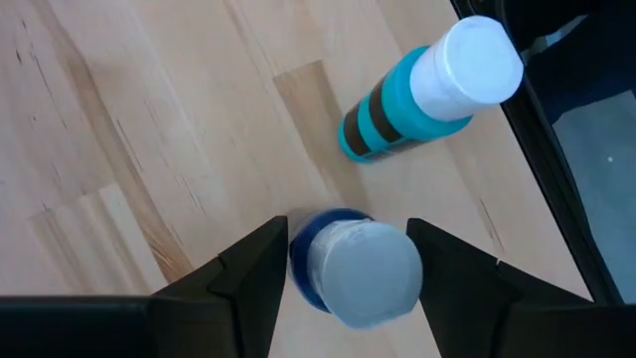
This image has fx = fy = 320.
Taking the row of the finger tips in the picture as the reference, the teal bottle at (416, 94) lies above it.
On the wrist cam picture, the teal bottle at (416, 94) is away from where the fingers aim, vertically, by 4.6 cm up.
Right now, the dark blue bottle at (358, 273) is 2.7 cm from the gripper tips.
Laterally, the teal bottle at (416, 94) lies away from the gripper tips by 2.2 cm right.
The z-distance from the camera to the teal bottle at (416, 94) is 10.8 cm.
